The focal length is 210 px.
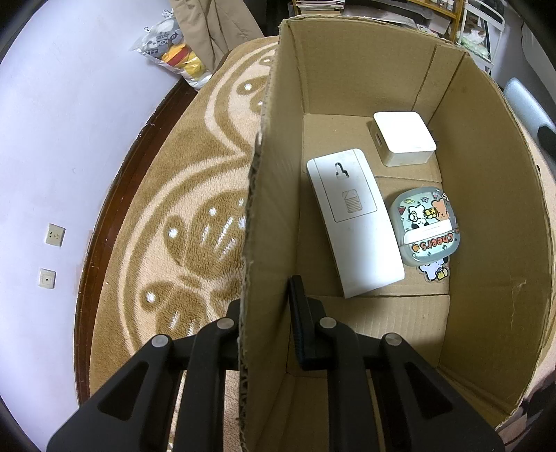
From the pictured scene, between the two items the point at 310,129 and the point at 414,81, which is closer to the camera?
the point at 414,81

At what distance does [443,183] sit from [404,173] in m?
0.043

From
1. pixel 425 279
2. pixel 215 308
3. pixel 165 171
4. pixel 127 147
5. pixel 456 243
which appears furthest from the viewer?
pixel 127 147

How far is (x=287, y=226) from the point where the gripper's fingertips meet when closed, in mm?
39

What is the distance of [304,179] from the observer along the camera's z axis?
17.2 cm

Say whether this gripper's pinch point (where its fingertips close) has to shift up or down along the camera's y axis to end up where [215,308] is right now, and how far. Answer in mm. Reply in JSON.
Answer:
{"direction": "down", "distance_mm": 37}

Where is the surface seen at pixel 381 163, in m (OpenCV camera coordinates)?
(0.092, -0.055, 0.165)

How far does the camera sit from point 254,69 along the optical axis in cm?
26.3

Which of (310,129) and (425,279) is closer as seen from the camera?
(425,279)

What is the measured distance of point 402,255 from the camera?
0.426 feet

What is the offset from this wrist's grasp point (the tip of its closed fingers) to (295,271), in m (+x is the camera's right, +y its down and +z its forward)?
(0.015, -0.002, 0.027)

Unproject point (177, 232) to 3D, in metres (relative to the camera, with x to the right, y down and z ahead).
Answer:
(-0.103, 0.005, 0.210)

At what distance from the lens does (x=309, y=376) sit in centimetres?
13.7

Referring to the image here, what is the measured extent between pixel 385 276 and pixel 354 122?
0.472 feet

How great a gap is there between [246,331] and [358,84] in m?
0.189

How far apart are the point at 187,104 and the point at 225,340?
121.5 centimetres

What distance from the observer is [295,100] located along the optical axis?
0.435 ft

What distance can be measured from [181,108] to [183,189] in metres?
1.001

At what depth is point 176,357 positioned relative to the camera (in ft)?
0.203

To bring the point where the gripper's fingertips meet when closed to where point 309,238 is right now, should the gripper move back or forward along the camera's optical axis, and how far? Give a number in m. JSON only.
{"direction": "forward", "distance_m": 0.032}

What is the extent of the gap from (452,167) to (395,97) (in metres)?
0.079

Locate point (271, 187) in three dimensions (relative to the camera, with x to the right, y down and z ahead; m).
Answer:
(-0.002, -0.015, 0.081)

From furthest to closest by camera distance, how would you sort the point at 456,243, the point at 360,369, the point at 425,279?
the point at 425,279, the point at 456,243, the point at 360,369

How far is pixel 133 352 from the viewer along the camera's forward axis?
18.2 centimetres

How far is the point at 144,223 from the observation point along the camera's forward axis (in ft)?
0.742

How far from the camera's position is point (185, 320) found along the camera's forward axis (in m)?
0.183

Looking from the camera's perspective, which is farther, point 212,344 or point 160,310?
point 160,310
